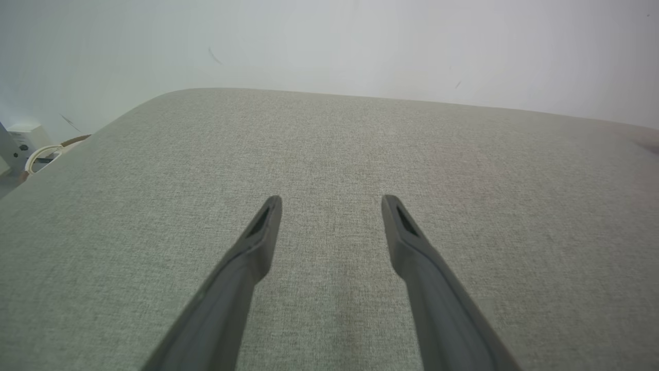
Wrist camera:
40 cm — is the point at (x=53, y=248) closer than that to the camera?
Yes
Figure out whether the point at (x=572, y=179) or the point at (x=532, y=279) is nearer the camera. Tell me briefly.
That's the point at (x=532, y=279).
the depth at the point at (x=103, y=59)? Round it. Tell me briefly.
49 cm or so.
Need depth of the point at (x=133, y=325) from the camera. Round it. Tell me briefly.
It's 13 cm away.
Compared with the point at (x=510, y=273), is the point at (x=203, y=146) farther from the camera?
Yes
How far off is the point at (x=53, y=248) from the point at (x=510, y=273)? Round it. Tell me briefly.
Straight line: 31 cm.
